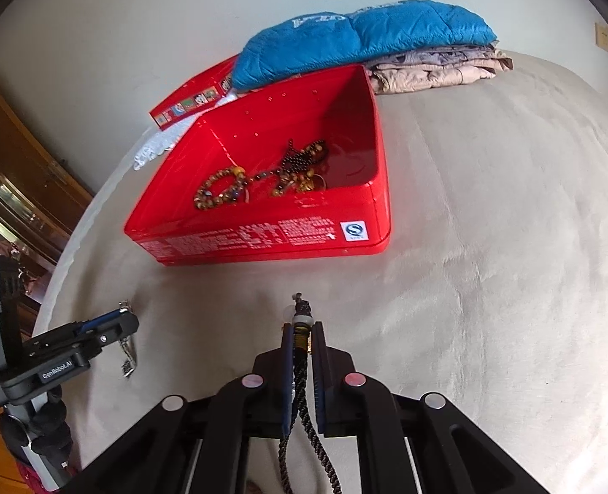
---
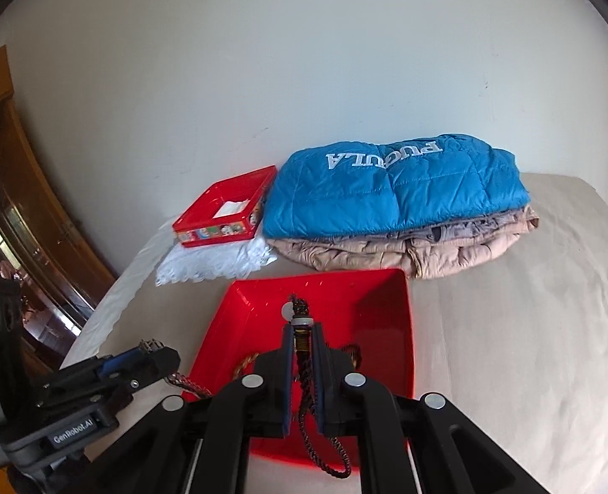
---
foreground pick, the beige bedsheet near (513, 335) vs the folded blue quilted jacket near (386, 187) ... The beige bedsheet.
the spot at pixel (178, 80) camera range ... 572 millimeters.
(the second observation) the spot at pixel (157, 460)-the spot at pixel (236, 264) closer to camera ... The spot at pixel (157, 460).
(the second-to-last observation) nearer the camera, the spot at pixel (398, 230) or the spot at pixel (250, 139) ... The spot at pixel (398, 230).
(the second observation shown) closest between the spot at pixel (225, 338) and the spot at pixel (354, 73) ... The spot at pixel (225, 338).
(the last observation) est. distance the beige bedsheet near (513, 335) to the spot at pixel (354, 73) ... 590 millimeters.
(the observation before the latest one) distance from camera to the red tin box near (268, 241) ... 193 millimeters.
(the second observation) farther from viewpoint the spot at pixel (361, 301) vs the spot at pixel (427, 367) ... The spot at pixel (361, 301).
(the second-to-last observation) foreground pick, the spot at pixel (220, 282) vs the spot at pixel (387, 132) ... The spot at pixel (220, 282).
